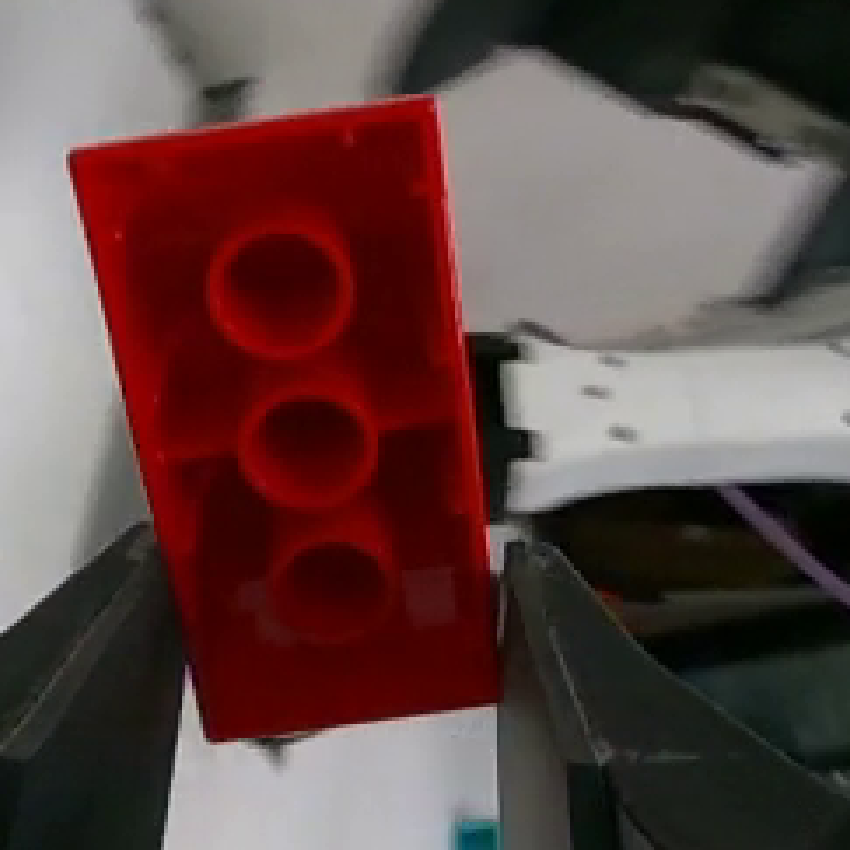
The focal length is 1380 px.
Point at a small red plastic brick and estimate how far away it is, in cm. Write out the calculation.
Pixel: (274, 260)
Endpoints: (137, 448), (469, 399)
Size in the image = sqrt((469 - 137)^2 + (448 - 399)^2) = 336 px
True size ≈ 3.2 cm
Distance = focal length * true size / size in the image = 1380 * 3.2 / 336 = 13.1 cm
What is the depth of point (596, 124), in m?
0.832
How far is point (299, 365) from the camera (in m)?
0.131
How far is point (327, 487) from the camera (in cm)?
13.3
